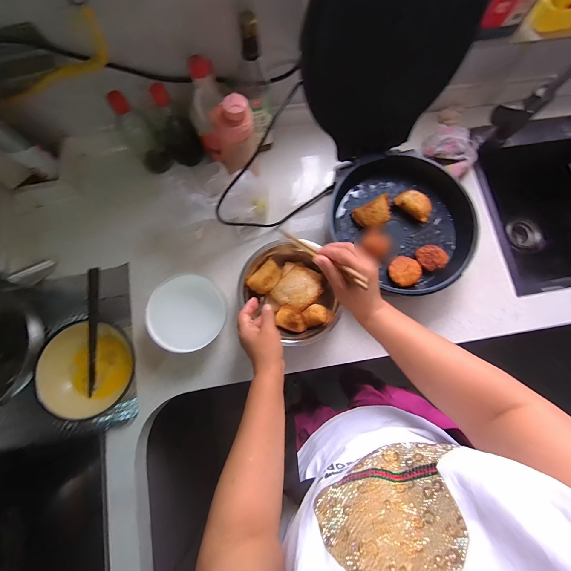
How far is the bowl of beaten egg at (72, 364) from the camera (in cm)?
52.4
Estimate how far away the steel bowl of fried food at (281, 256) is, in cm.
55.6
